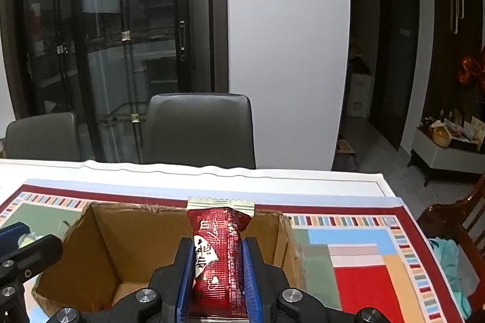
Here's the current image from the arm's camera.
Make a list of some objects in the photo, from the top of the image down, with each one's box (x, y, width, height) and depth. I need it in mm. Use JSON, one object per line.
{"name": "white cabinet", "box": [346, 73, 26, 45], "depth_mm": 2879}
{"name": "black leather chair", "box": [143, 94, 113, 75], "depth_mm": 882}
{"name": "black leather chair", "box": [5, 112, 78, 50], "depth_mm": 784}

